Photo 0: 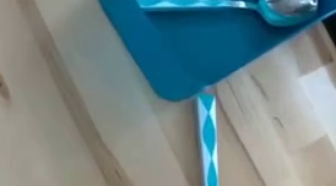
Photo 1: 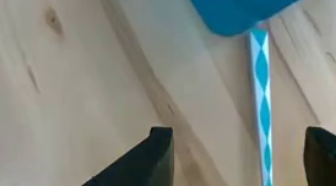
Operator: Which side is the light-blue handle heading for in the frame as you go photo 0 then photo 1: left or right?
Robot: right
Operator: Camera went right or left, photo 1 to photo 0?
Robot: right
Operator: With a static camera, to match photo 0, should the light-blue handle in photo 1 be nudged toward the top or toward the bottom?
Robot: toward the bottom
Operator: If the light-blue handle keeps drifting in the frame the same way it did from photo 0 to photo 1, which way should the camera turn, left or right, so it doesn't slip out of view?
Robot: right
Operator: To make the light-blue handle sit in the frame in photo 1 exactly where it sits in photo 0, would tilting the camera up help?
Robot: yes
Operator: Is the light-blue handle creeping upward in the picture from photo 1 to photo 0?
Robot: no
